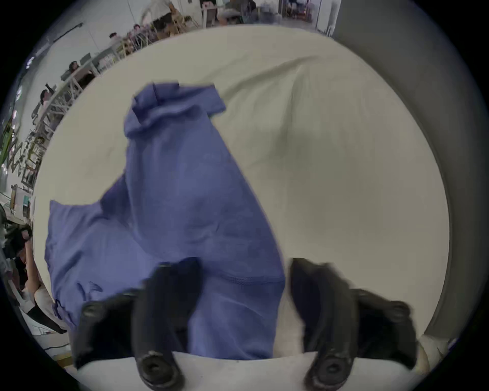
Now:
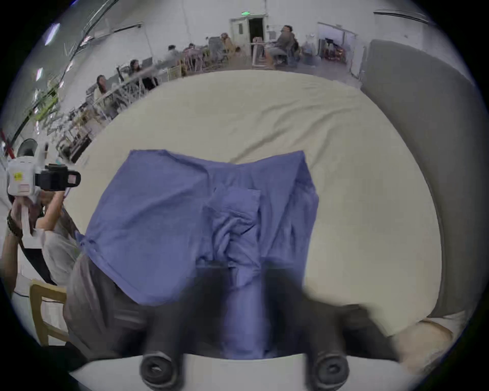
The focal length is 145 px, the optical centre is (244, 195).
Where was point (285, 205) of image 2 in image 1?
moved
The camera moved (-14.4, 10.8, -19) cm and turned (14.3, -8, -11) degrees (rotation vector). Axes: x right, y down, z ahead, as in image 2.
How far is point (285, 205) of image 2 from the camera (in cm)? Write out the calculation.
In image 1: it moved, so can't triangulate
Depth by eye ~ 17.9 cm
